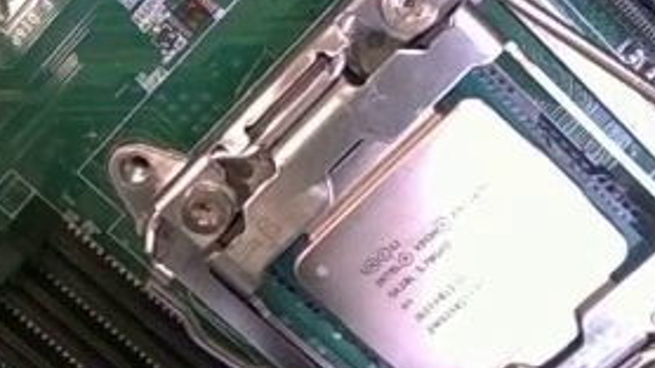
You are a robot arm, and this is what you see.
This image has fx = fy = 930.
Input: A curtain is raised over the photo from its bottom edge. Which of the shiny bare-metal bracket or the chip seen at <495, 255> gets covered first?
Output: the chip
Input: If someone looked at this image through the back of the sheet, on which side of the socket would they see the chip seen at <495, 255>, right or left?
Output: left
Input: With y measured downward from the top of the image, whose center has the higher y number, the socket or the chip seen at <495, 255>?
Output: the chip
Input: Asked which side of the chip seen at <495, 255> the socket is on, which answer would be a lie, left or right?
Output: right
